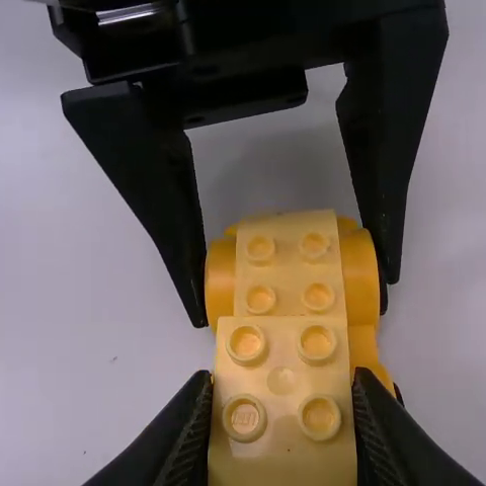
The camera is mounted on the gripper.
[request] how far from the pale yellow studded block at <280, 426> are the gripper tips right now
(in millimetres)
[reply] The gap is 11 mm.
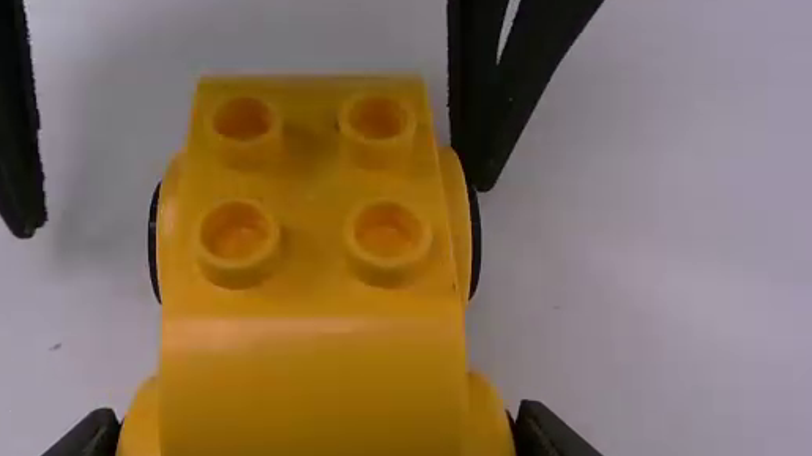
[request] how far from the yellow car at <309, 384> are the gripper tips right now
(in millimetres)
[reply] The gap is 32 mm.
